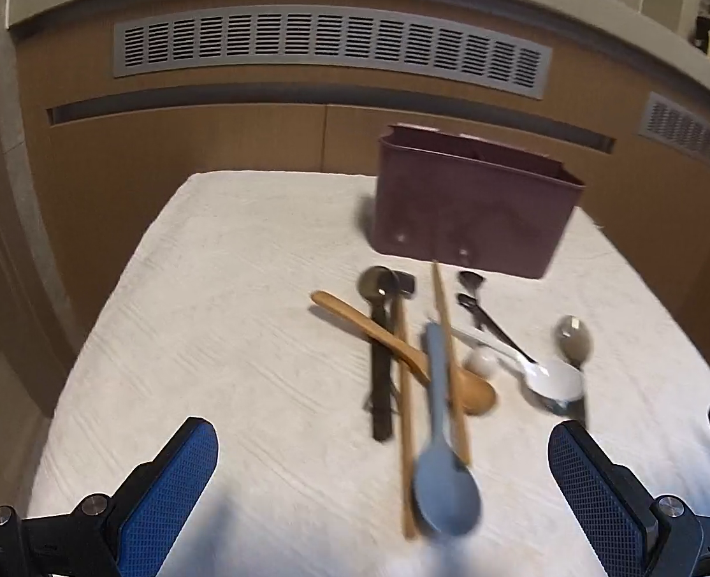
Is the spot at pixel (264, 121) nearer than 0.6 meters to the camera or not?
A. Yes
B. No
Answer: A
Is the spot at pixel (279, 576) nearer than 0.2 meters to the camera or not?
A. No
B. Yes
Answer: B
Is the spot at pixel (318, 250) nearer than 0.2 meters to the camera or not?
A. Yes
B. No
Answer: B
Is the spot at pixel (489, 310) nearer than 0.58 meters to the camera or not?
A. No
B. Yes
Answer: B
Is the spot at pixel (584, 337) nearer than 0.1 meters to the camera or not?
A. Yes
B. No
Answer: B
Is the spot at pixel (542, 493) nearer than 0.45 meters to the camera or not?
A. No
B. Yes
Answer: B
